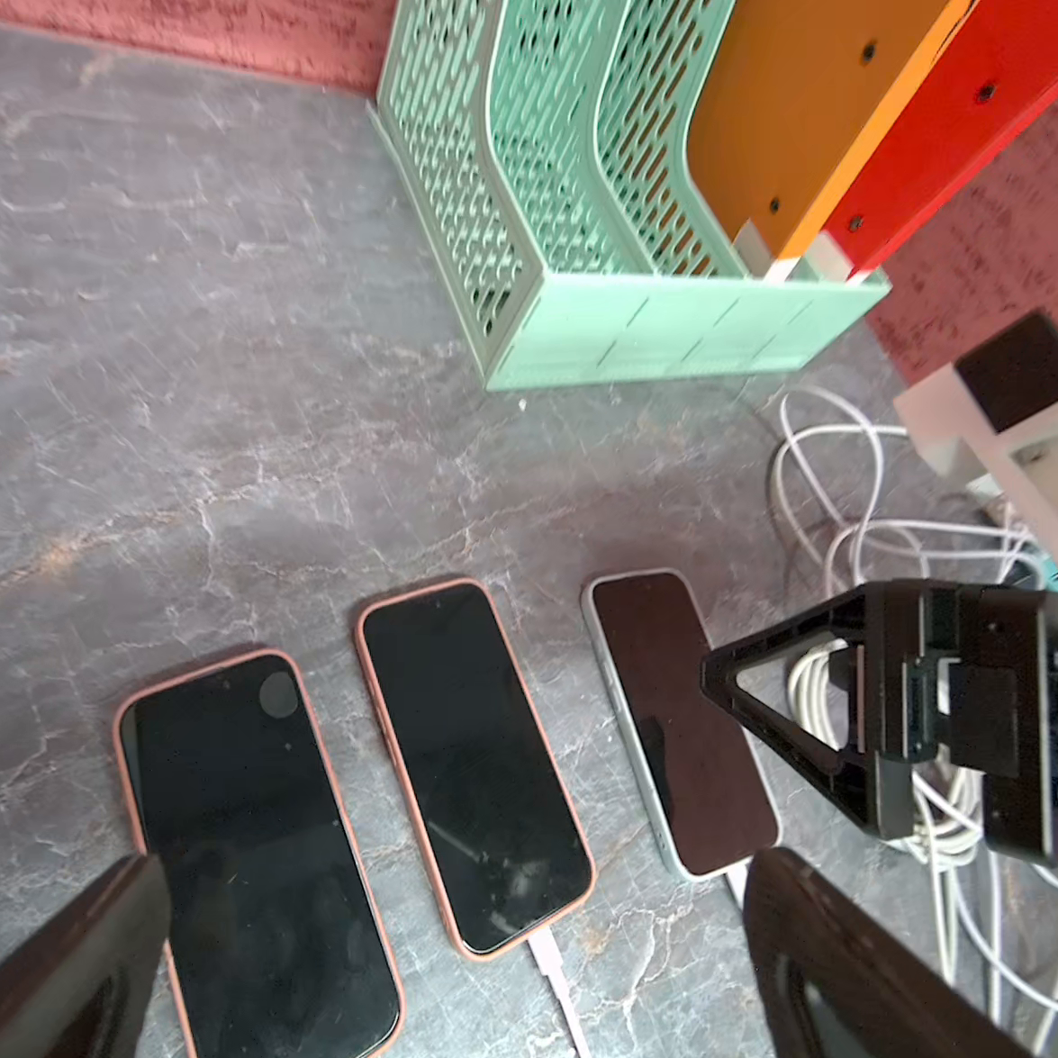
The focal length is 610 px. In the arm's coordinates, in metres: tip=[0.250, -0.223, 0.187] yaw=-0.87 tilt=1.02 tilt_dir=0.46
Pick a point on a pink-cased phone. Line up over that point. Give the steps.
Pink-cased phone: pixel (446, 583)
Where the gripper would land: (298, 888)
Offset right in the picture ≈ 0.059 m
Offset up in the picture ≈ 0.131 m
Picture right, in the arm's axes = (cos(yaw), sin(yaw)) = (cos(-0.87), sin(-0.87)) = (0.645, -0.764)
Picture up, in the arm's axes = (-sin(yaw), cos(yaw)) = (0.764, 0.645)
Move = offset right × picture right + offset up × picture up = 0.059 × (0.645, -0.764) + 0.131 × (0.764, 0.645) = (0.138, 0.039) m
Goal = tip + move = (0.250, -0.223) + (0.138, 0.039) = (0.388, -0.184) m
Length of the move = √(0.138² + 0.039²) = 0.143 m
Already lined up (within 0.02 m)? 0.143 ≥ 0.02, so no
